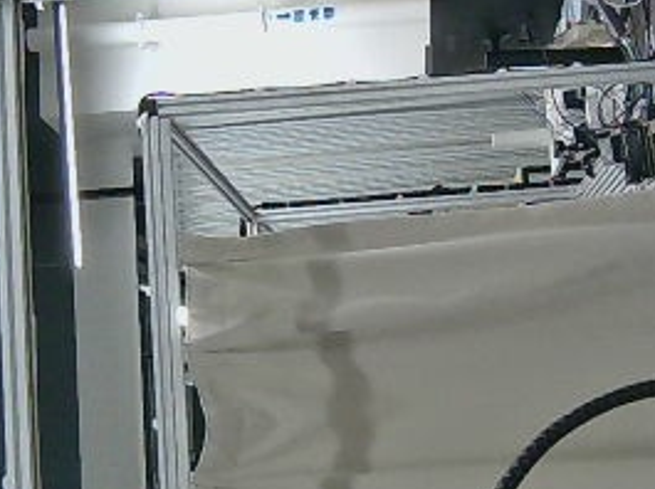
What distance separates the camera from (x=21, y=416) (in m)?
1.372

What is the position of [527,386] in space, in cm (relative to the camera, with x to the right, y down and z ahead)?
(33.9, 24.1, 191.2)

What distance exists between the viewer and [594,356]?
6.245ft

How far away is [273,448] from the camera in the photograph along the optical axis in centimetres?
196.1

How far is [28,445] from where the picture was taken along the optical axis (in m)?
1.372

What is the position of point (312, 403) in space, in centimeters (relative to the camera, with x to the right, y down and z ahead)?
(-2.5, 27.4, 195.9)

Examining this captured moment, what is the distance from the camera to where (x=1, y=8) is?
1.422 meters

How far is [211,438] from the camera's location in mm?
1976

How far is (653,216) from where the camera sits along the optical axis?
75.47 inches

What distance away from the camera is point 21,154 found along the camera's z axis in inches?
55.69

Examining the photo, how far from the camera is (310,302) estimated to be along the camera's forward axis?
197.5cm

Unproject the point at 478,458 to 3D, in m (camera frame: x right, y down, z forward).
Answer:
(0.255, 0.362, 1.911)
